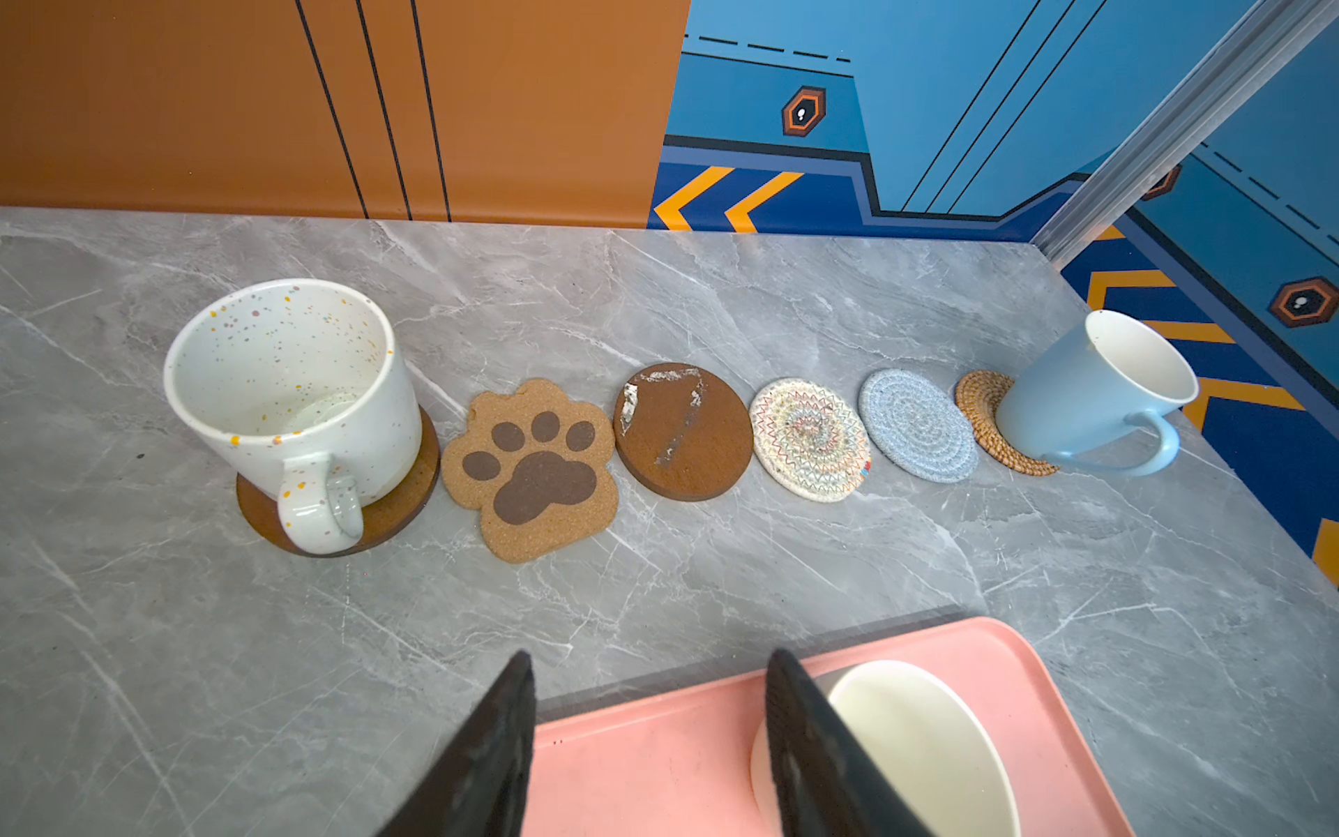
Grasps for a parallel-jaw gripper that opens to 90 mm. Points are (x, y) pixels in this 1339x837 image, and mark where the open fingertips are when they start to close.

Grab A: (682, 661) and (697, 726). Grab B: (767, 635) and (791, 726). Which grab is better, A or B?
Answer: A

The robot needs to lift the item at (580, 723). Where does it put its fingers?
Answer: [[651, 673], [662, 734]]

